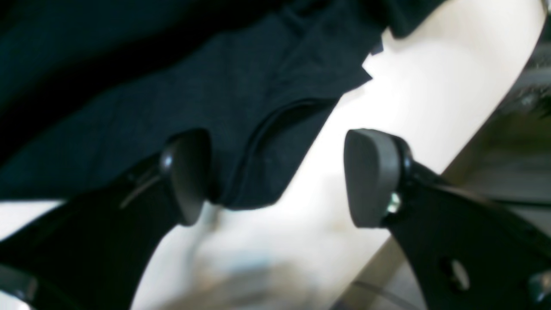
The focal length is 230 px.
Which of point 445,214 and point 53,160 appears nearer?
point 445,214

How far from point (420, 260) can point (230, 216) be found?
0.13m

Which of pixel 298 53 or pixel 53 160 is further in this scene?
pixel 298 53

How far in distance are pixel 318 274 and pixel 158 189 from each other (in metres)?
0.18

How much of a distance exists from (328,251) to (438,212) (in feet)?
0.53

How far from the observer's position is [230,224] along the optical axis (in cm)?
17.1

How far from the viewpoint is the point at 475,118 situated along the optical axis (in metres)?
0.34

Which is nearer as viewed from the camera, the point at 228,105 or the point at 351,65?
the point at 228,105

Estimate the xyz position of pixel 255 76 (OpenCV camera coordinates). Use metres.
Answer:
(-0.018, -0.061, 0.176)

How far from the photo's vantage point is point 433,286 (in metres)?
0.07

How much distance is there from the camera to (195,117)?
15.2 centimetres

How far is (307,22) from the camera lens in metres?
0.20

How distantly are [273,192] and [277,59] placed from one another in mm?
104

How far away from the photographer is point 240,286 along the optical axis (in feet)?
0.57

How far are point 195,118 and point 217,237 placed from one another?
0.277 ft

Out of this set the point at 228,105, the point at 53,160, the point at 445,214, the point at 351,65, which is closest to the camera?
the point at 445,214

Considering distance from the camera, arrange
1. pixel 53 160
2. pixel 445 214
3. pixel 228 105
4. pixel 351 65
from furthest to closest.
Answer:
pixel 351 65 > pixel 228 105 > pixel 53 160 > pixel 445 214

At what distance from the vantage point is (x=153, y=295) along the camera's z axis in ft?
0.49

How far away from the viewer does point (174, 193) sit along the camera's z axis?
78 millimetres

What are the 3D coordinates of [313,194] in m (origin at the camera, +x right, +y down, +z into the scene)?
(0.029, 0.032, 0.204)

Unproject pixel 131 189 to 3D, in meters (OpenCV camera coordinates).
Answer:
(-0.043, 0.009, 0.067)

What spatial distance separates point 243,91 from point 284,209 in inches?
3.85

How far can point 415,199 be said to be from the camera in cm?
7.2
